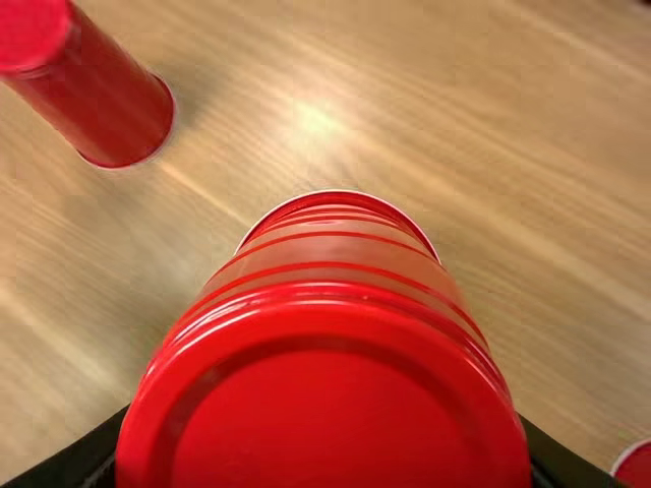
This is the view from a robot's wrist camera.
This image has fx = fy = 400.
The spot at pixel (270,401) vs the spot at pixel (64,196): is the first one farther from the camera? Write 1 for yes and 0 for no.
0
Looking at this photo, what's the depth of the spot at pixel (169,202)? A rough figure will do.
330mm
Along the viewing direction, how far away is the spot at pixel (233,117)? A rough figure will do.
341mm
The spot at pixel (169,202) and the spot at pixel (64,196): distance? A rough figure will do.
94mm
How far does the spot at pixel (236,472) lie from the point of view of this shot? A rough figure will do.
62mm
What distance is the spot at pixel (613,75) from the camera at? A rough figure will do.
328mm
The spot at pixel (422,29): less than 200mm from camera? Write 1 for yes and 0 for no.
0
